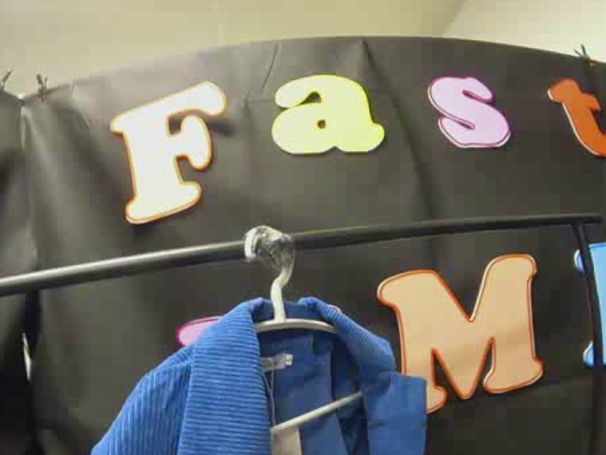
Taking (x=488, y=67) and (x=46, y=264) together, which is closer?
(x=46, y=264)

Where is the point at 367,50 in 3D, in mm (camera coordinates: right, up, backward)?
(173, 497, -961)

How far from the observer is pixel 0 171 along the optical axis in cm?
75.2

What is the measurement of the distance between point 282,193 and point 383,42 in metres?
0.55

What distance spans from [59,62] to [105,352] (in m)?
1.00

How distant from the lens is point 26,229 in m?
0.76

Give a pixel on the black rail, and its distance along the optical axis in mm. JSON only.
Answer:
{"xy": [111, 269], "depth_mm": 303}

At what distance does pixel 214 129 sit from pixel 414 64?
0.51 meters

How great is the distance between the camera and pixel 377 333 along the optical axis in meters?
0.72

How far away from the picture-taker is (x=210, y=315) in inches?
28.97

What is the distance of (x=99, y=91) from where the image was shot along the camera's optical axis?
3.045ft

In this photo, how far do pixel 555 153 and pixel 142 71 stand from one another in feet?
3.25

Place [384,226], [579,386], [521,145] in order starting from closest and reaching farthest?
1. [384,226]
2. [579,386]
3. [521,145]

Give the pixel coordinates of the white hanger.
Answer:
[277, 287]

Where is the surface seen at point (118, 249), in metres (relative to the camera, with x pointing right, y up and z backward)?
(-0.360, -0.039, -0.785)

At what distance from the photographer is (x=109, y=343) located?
2.294ft

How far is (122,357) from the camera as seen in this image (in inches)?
27.28

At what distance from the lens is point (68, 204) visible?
0.81m
